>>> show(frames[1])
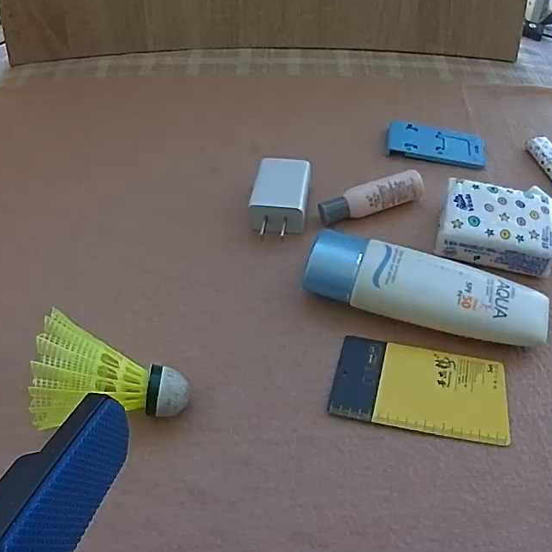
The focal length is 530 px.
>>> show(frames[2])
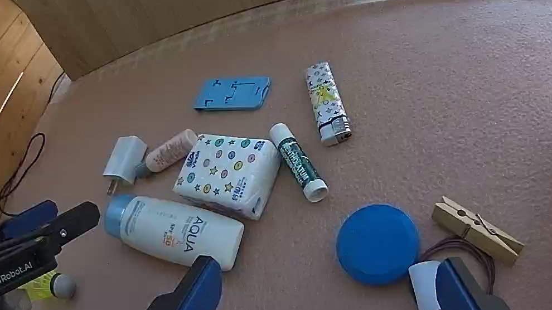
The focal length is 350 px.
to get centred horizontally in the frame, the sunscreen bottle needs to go right.
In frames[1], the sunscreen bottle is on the right.
